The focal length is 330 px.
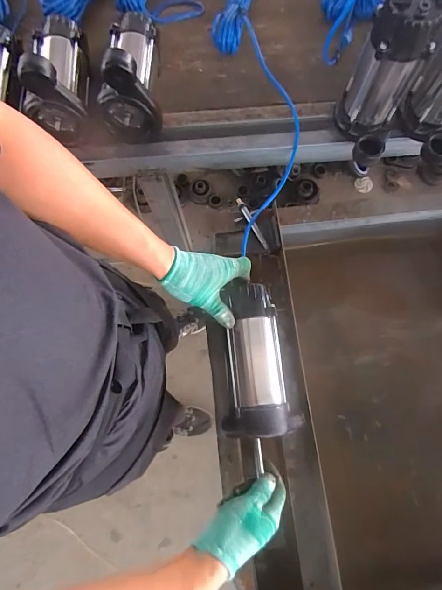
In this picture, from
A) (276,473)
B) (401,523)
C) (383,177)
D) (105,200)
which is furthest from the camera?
(383,177)

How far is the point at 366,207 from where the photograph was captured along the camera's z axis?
2.155ft

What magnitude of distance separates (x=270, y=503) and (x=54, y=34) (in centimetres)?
90.1

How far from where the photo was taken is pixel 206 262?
484 millimetres

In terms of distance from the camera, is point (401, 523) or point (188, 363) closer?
point (401, 523)

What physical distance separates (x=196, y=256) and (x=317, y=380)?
479 mm

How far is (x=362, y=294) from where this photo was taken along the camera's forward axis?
0.794 metres

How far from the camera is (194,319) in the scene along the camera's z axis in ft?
4.417

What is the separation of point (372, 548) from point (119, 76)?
985mm

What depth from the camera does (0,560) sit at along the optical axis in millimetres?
1099

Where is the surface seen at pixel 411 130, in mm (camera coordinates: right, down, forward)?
(384, -325, 671)

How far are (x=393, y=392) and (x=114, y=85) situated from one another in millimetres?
829

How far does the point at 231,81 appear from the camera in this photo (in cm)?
74.4

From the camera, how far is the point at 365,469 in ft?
2.317

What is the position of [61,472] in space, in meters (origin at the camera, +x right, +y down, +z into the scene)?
(-0.152, 0.172, 0.317)

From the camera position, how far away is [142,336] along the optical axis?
42.2 centimetres

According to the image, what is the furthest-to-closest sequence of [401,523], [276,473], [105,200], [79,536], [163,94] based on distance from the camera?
1. [79,536]
2. [163,94]
3. [401,523]
4. [276,473]
5. [105,200]

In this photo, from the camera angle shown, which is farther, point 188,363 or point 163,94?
point 188,363

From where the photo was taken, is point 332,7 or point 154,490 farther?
point 154,490

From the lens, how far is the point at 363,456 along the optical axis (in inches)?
28.30

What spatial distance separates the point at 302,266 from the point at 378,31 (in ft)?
1.485

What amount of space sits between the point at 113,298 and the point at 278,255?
0.361m

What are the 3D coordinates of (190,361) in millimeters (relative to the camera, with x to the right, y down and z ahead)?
(-122, 284, 1378)
